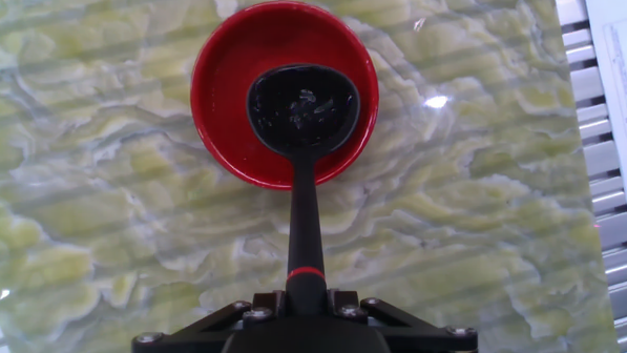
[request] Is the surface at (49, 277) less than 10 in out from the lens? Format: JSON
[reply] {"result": false}
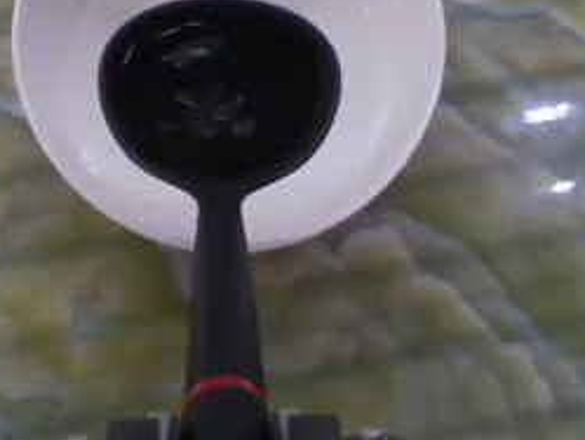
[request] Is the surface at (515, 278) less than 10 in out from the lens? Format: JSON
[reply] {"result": false}
